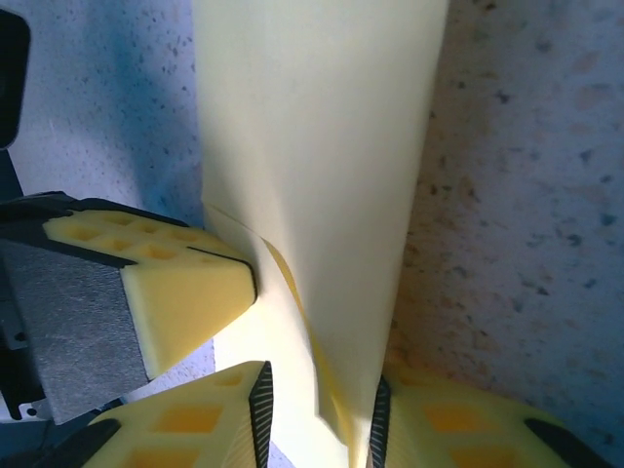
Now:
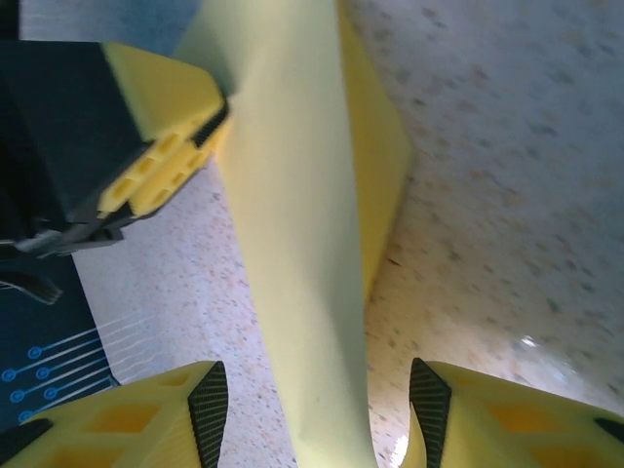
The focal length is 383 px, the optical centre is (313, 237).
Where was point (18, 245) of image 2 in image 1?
moved
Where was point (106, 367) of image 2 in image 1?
hidden
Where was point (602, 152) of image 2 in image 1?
[599, 340]
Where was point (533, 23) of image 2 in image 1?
[549, 160]
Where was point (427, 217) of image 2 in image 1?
[385, 319]
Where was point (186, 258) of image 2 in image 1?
hidden
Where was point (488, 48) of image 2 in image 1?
[487, 166]
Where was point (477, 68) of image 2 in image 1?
[468, 185]
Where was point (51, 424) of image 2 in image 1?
on the gripper
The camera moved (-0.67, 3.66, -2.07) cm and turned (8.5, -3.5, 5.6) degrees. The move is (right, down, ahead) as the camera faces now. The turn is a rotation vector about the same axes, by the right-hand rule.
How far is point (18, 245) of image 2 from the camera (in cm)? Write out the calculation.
Same point in image 1: it moved, so can't triangulate
Estimated depth ≈ 12.5 cm
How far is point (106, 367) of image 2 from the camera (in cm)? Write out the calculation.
Same point in image 1: hidden, so can't triangulate
Estimated depth ≈ 66.6 cm
